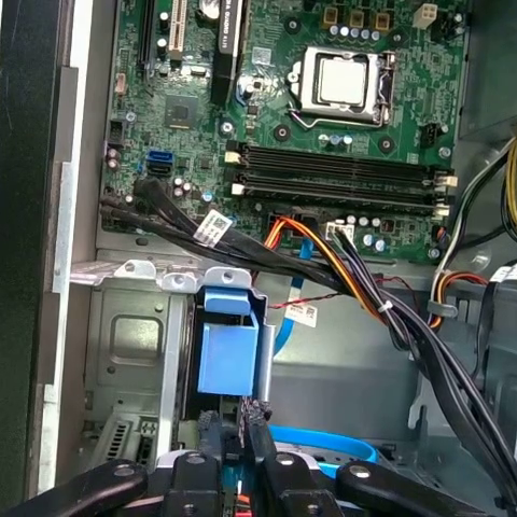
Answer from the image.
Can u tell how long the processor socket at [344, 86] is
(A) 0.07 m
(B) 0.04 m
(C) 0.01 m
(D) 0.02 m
A
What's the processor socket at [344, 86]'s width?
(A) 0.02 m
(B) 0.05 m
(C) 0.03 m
B
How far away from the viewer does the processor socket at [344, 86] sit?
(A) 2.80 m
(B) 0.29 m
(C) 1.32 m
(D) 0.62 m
B
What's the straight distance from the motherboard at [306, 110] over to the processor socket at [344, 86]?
0.03 m
